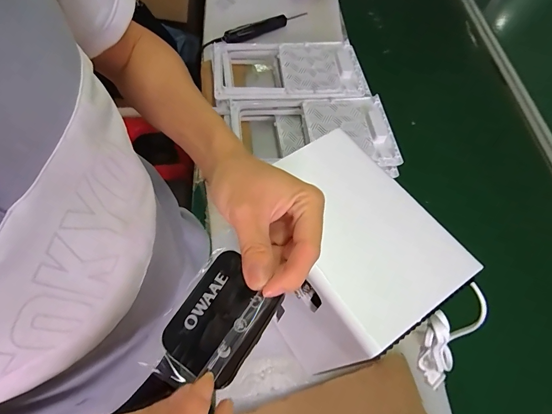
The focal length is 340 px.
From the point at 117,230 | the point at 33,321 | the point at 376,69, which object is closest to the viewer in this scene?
the point at 33,321

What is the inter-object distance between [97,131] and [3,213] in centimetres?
8.1

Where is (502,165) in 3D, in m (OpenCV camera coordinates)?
(0.610, -0.112, 0.952)

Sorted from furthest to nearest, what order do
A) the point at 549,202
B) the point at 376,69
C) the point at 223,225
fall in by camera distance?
1. the point at 376,69
2. the point at 549,202
3. the point at 223,225

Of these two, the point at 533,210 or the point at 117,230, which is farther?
the point at 533,210

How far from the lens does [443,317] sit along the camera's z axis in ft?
1.156

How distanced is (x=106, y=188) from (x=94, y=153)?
28 millimetres

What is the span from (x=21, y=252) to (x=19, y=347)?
59 mm

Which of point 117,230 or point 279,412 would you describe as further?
point 279,412

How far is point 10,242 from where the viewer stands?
178 millimetres

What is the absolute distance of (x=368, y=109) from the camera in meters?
0.791

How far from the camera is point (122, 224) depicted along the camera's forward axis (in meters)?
0.262

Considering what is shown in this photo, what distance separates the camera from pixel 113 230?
25.2 cm

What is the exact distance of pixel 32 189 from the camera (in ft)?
0.608

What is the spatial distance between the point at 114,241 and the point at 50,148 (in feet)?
0.287

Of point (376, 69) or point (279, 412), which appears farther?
point (376, 69)

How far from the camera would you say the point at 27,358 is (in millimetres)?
200

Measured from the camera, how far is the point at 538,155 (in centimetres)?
86.3

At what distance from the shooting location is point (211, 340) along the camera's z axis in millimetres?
229

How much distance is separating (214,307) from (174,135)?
0.655ft

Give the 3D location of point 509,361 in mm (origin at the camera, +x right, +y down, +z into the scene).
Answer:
(542, 361, 826)

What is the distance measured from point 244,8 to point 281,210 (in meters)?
1.123

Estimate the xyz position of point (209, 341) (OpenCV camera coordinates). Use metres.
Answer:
(-0.046, 0.092, 0.229)
